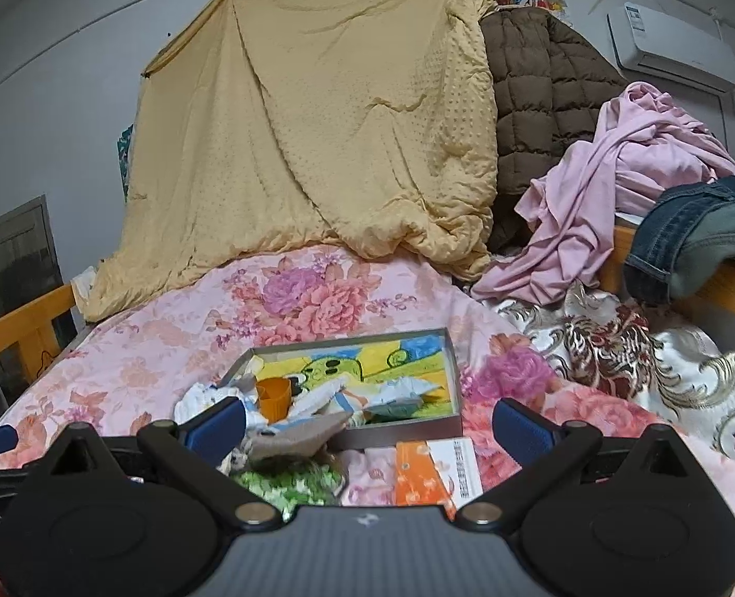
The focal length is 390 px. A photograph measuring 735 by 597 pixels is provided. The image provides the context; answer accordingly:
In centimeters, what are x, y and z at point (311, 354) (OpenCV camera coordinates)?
(-9.9, 9.8, 67.5)

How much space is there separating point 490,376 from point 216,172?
889mm

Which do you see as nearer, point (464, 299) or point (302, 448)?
point (302, 448)

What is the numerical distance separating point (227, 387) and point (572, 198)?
0.63m

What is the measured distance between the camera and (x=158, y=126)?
3.673 ft

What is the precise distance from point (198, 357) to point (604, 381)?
62.6 cm

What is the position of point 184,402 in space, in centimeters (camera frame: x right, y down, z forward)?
(-24.0, 13.6, 45.5)

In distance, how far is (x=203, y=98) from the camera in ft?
3.54

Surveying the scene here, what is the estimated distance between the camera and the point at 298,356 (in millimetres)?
675

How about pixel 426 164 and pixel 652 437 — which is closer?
pixel 652 437

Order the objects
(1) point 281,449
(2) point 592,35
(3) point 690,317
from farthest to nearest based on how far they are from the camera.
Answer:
1. (2) point 592,35
2. (3) point 690,317
3. (1) point 281,449

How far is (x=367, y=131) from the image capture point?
3.457ft

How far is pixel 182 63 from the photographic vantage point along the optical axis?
3.614 ft

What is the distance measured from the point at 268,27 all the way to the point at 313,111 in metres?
0.41

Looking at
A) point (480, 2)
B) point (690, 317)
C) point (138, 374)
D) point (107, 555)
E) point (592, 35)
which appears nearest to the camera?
point (107, 555)

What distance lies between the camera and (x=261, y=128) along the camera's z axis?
1050mm

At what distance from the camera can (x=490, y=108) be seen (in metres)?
0.77

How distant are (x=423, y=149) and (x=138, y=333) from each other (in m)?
0.82

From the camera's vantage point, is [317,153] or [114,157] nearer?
[317,153]

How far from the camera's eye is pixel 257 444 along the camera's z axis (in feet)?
1.02

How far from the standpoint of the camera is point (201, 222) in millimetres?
948

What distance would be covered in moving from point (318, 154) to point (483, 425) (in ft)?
2.80

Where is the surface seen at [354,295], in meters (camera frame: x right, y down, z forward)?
(-0.027, -0.007, 0.801)
